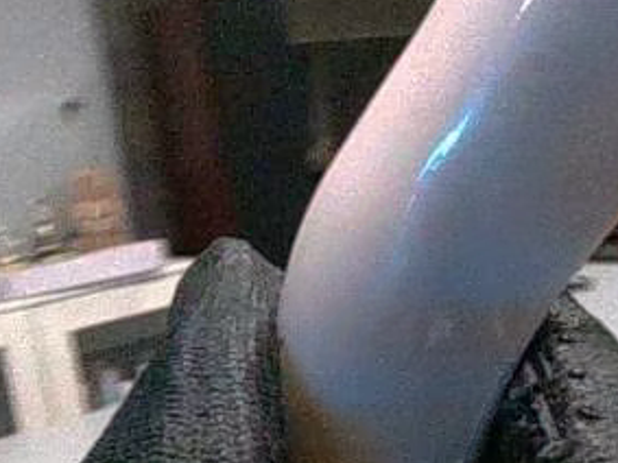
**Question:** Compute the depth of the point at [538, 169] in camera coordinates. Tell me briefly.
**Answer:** Depth: 6.7 centimetres.

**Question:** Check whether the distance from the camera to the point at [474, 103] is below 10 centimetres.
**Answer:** Yes.

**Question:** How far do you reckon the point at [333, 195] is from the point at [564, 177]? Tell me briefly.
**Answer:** About 1.9 centimetres, straight-line.

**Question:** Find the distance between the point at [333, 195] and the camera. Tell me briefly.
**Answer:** Close to 7.6 centimetres.

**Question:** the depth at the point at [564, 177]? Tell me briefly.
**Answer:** 6.7 centimetres, roughly.

